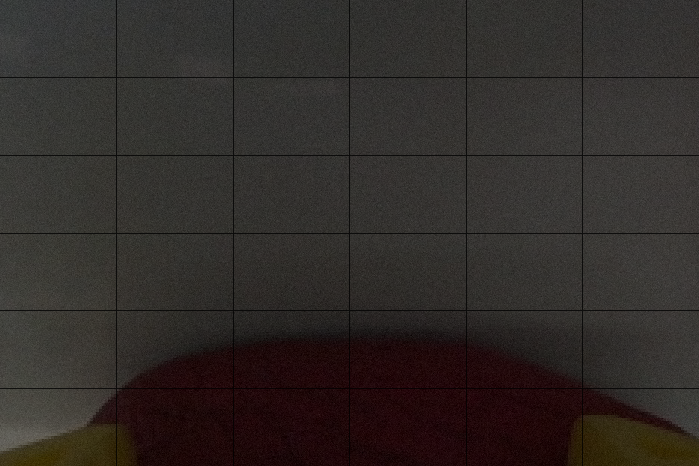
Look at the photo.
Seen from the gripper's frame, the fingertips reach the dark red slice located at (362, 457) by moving 0.0 inches to the right, 0.1 inches down and 0.1 inches forward.
